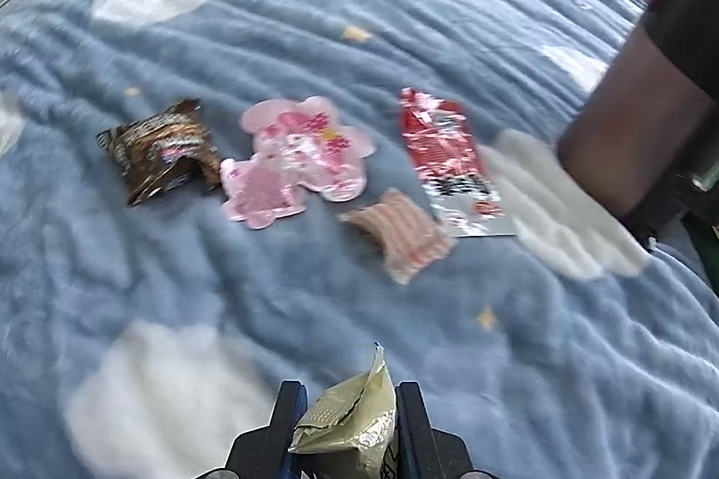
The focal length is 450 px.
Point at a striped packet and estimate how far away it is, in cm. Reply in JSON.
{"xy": [403, 233], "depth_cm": 27.9}
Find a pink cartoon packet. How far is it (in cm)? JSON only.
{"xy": [296, 163], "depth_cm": 31.0}
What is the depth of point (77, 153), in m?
0.298
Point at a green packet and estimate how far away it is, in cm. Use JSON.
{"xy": [360, 476], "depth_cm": 9.1}
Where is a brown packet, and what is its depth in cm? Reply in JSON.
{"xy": [161, 152], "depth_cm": 26.8}
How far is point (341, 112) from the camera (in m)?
0.346
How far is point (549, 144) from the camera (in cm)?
38.5
